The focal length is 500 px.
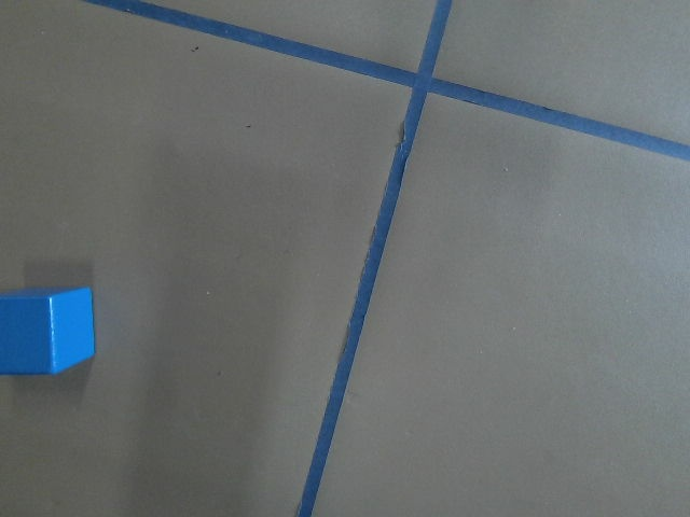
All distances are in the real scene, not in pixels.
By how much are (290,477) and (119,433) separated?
0.130 m

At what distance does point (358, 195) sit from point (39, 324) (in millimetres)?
222

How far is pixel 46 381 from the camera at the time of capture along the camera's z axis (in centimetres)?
36.5

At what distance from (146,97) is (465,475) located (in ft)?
1.167

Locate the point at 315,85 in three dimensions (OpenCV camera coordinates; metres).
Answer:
(-0.022, -0.120, 0.349)

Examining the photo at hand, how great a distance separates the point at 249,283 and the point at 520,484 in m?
0.246

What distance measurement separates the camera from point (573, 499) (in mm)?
365

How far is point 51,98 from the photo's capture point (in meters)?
0.351

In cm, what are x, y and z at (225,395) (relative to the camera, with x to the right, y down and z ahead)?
(-8.8, 10.2, 36.4)

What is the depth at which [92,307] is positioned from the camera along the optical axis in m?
0.358

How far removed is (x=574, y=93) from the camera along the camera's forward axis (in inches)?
13.66

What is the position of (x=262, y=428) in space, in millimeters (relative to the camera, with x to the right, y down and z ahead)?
(-61, 126, 365)

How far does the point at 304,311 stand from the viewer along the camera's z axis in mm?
359

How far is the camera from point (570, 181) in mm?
351

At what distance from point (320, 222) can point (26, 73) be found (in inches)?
9.16

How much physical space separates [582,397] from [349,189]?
0.741 feet

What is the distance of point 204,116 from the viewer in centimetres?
35.1

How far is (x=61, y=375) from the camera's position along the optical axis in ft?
1.197
